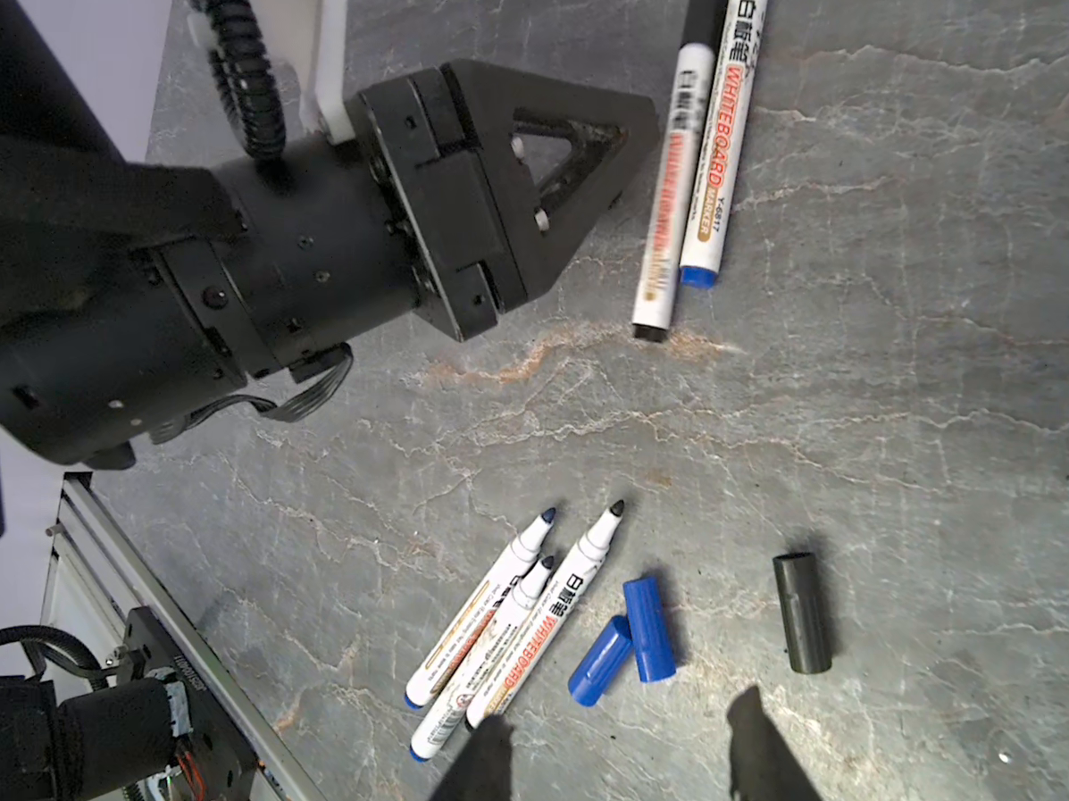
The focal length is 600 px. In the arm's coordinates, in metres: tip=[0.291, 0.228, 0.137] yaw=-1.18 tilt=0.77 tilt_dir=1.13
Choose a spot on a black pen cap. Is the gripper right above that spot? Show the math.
Black pen cap: at (801, 613)
Going straight down, the gripper lands at: (816, 598)
Error right in the image ≈ -0.004 m
Error up in the image ≈ -0.005 m
Image right, in the arm's axes = (cos(yaw), sin(yaw)) = (cos(-1.18), sin(-1.18)) = (0.381, -0.925)
Image up, in the arm's axes = (-sin(yaw), cos(yaw)) = (0.925, 0.381)
Move = error right × image right + error up × image up = -0.004 × (0.381, -0.925) + (-0.005) × (0.925, 0.381) = (-0.006, 0.002) m
Target = tip + move = (0.291, 0.228) + (-0.006, 0.002) = (0.285, 0.230) m
Distance to move = √((-0.006)² + 0.002²) = 0.006 m
Lined up (within 0.02 m)? 0.006 < 0.02, so yes
